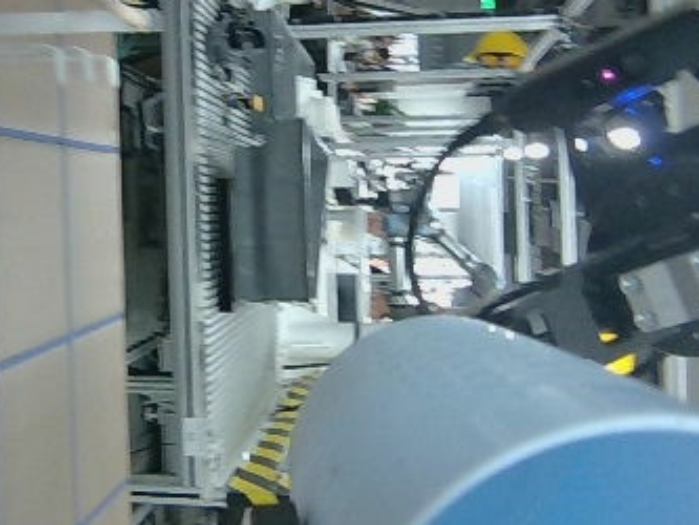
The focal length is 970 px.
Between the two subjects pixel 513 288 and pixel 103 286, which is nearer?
pixel 513 288

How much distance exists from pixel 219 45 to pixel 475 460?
80.97 inches

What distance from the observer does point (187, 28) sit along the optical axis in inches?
75.82

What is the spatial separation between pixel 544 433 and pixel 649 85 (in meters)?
0.291

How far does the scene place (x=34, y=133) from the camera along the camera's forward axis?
1.056m

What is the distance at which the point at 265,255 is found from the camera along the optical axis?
2.122 metres

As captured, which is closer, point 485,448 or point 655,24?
point 485,448

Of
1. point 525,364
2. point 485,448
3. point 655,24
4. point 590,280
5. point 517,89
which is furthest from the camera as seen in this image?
point 517,89

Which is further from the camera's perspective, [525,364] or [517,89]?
[517,89]

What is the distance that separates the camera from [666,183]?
0.391 metres

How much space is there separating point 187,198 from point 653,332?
5.347ft

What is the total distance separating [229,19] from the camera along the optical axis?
2.164m

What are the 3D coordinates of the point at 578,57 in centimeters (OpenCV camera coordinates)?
(9.3, -8.4, 41.1)

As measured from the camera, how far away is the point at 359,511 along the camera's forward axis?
5.52 inches

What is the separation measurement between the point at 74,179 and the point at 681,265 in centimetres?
96.0

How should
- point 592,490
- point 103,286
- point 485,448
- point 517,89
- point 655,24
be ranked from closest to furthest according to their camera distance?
point 485,448, point 592,490, point 655,24, point 517,89, point 103,286

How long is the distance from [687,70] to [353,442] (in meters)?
0.287

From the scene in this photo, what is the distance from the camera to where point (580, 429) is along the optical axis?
139mm

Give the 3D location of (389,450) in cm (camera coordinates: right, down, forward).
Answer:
(0.6, 2.9, 15.2)

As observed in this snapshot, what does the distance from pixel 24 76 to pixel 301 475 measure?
947 millimetres

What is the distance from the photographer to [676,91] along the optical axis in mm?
414

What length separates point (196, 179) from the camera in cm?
194.8

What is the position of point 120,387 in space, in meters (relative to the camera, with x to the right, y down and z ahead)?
(-0.328, 0.180, 1.382)
